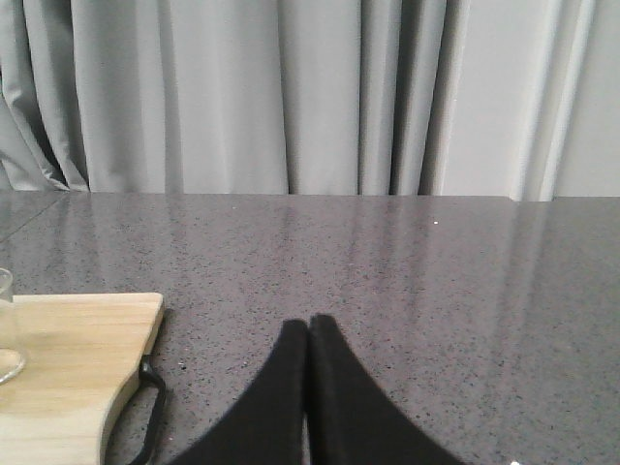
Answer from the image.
Looking at the spot at pixel (x=505, y=353) and the spot at pixel (x=90, y=423), the one further back is the spot at pixel (x=505, y=353).
Of the spot at pixel (x=418, y=351) and the spot at pixel (x=221, y=95), the one farther from the camera is the spot at pixel (x=221, y=95).
The distance from the camera to the spot at pixel (x=146, y=380) comes out to 316 mm.
In this image, the depth of the spot at pixel (x=362, y=55) is roughly 676 mm.
From the lens, the spot at pixel (x=212, y=348) is about 362 mm away.
Between the spot at pixel (x=212, y=348) and the spot at pixel (x=505, y=353), the distance is 225 mm.
